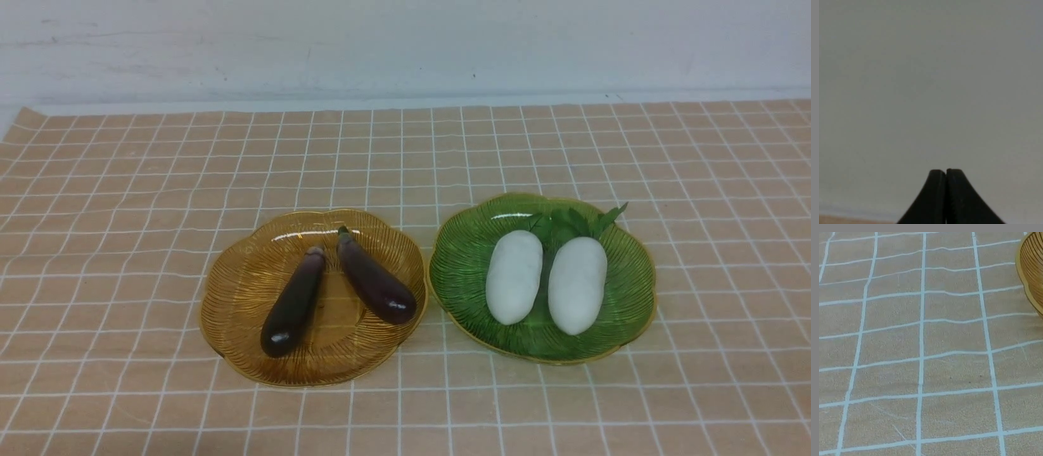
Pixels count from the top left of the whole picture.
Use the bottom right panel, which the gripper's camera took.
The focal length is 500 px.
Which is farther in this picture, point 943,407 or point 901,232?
point 901,232

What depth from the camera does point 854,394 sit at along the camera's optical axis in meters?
0.324

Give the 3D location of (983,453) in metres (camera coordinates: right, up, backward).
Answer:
(0.029, -0.061, -0.270)

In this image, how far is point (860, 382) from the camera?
1.096 ft

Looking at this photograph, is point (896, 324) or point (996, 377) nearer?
point (996, 377)

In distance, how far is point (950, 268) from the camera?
437 millimetres

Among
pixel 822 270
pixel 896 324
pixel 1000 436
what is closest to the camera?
pixel 1000 436

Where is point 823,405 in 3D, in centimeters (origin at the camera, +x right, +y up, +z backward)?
(-6.9, -4.0, -32.1)

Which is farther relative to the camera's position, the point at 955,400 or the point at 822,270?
the point at 822,270

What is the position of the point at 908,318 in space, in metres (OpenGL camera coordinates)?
(-0.017, 0.020, -0.386)

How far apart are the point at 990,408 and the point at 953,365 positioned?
0.159 feet

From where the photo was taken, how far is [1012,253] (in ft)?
1.453

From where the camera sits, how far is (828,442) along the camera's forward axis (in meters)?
0.294

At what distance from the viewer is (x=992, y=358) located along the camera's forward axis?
333mm

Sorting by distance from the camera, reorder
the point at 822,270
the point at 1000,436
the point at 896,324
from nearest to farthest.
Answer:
1. the point at 1000,436
2. the point at 896,324
3. the point at 822,270

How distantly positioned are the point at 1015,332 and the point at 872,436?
127 millimetres

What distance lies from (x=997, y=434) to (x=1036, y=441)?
0.88 inches

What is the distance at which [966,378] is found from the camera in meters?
0.321

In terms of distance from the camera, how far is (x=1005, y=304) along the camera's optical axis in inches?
15.04

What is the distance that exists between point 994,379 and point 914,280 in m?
0.145

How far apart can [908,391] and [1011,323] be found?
0.313ft

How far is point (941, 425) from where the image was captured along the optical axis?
0.291 metres

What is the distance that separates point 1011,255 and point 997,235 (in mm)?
41
